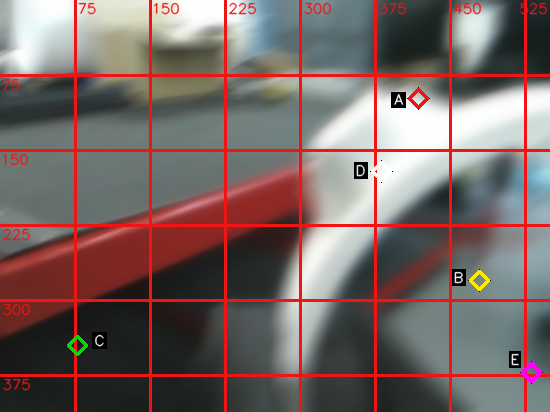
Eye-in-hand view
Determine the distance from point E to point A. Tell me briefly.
They're about 2.06 meters apart.

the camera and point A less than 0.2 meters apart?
yes

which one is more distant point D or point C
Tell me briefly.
Point C is deeper.

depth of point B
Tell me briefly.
Roughly 2.49 meters from the viewpoint.

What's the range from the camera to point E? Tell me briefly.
1.89 meters or so.

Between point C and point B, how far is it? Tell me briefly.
Looks like 1.73 meters.

